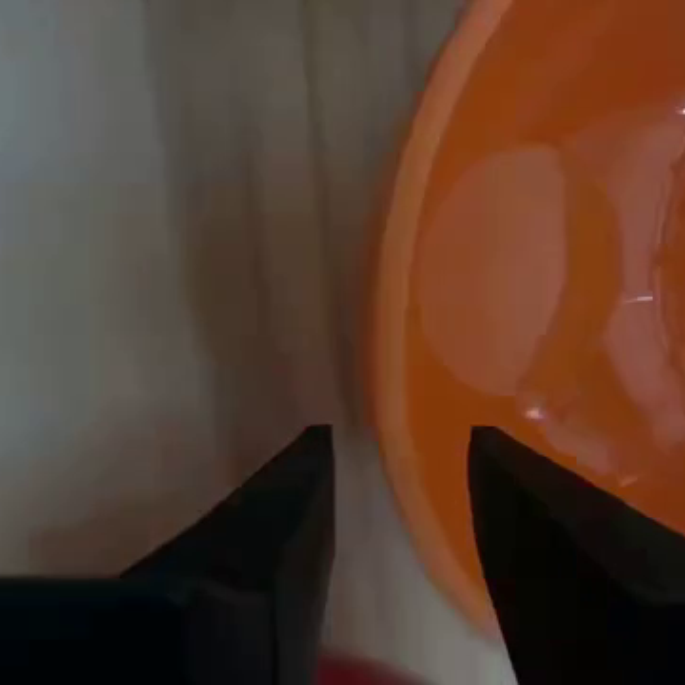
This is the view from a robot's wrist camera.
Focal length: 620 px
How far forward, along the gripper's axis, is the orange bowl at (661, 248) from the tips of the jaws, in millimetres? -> It's 126 mm.
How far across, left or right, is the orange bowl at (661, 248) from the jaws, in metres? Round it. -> It comes to 0.11 m right.
